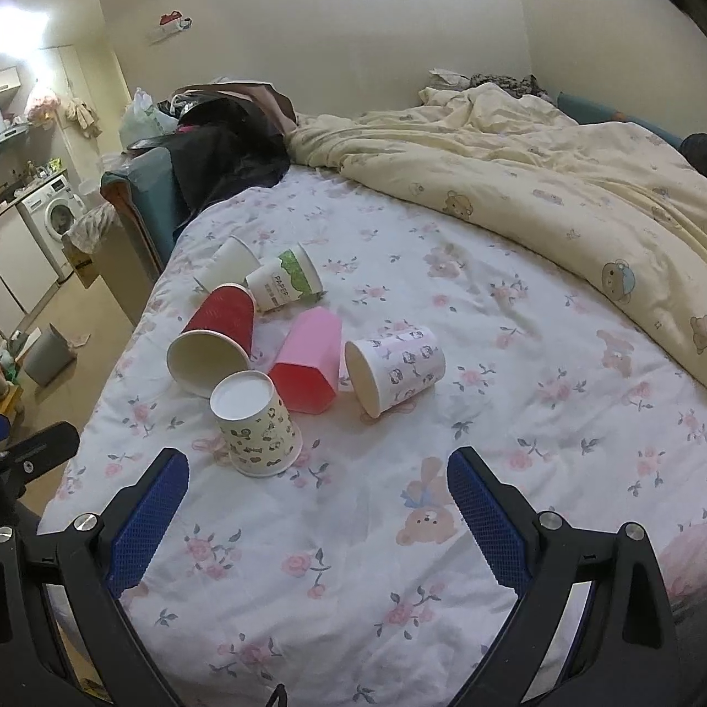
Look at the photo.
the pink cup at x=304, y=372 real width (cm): 5.7
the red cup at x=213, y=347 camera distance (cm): 31.7
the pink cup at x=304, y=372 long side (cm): 10.4
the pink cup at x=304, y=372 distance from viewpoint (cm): 28.8
